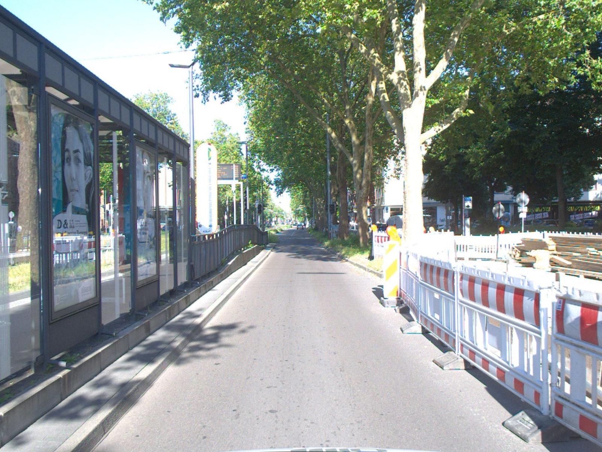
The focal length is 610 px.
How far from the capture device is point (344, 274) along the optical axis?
19056mm

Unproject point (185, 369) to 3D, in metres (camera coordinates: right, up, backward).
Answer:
(-1.25, -1.48, -6.63)

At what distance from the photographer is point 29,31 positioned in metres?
5.36

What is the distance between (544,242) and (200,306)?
1687 cm

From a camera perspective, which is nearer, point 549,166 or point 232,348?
point 232,348

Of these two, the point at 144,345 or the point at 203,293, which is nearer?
the point at 144,345

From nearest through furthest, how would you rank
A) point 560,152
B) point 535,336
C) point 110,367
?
point 535,336 → point 110,367 → point 560,152

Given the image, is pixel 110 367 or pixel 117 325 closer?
pixel 110 367

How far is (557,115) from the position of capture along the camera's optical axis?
35.3 metres

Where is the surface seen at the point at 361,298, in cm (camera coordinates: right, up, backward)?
(127, -145, -1288)

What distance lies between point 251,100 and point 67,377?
47.2 m

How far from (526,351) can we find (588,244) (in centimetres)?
1892

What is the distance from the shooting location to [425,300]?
28.5 ft

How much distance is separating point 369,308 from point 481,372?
4966 millimetres

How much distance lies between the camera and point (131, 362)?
6.29 m

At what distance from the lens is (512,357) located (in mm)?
5439

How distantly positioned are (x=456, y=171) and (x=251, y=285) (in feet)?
122

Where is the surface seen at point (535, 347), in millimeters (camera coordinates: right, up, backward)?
(1895, -932, -4903)

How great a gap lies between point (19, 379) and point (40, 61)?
245 centimetres

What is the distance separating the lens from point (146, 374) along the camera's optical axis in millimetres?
5917

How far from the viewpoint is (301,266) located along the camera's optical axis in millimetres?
23054

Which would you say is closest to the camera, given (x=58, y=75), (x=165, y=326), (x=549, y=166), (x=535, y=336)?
(x=535, y=336)

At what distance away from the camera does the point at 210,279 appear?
44.7 feet
